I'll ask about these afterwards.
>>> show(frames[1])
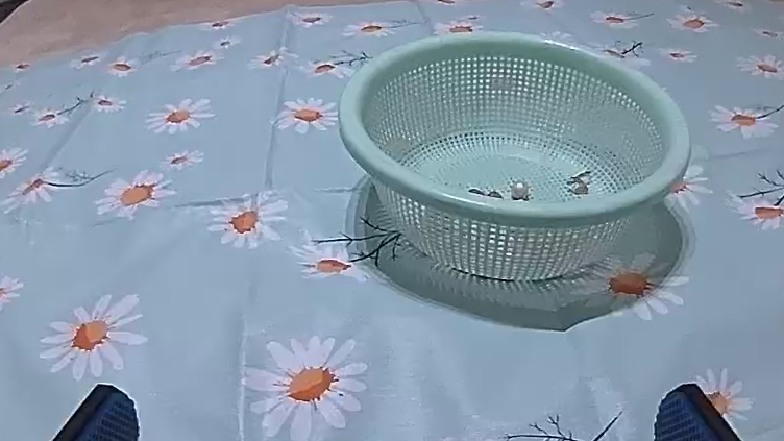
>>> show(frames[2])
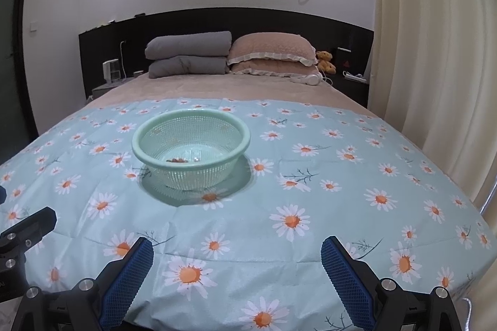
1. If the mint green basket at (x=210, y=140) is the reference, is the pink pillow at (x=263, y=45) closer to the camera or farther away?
farther
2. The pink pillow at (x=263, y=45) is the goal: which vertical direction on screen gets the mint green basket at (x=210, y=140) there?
up
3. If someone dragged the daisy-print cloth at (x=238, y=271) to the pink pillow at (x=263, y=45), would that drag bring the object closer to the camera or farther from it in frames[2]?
farther
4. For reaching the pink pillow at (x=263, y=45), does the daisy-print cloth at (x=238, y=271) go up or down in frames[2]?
up
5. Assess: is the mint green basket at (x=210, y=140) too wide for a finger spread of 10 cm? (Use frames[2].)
yes
